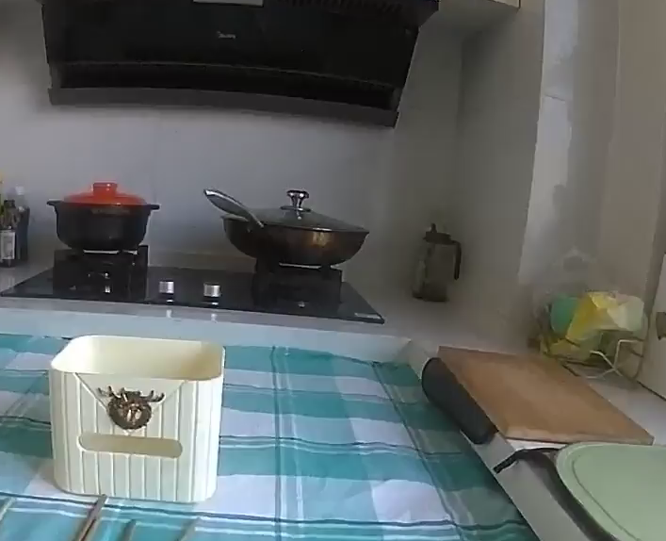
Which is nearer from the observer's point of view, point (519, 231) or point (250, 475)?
point (250, 475)

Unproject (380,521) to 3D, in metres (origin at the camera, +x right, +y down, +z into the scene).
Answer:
(0.049, 0.235, 0.511)

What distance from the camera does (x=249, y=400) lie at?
0.779 m

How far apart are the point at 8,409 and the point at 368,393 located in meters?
0.519

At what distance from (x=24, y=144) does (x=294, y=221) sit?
2.668 ft

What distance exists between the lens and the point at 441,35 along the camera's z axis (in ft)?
4.996

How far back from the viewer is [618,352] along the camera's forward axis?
3.098 feet

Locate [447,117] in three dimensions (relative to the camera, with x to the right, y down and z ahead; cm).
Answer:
(32.1, -43.4, 155.9)

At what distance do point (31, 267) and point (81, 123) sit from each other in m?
0.409

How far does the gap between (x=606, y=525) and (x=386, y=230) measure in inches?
47.55

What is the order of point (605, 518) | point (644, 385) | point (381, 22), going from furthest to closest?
point (381, 22), point (644, 385), point (605, 518)

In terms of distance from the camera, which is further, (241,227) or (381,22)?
(381,22)

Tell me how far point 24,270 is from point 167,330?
0.584 m

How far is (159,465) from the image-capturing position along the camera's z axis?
0.486m

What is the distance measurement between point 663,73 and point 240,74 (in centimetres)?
94.7

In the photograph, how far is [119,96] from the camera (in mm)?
1347

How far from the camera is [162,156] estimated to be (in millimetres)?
1470

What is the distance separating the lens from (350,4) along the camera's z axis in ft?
3.991

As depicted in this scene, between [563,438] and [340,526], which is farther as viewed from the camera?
[563,438]

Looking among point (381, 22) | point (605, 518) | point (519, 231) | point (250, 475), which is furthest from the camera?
point (381, 22)

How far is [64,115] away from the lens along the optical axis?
1.411 meters

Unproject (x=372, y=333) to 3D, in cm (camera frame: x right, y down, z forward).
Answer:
(7.0, 11.0, 102.5)

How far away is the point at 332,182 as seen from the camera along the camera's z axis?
1.541 meters
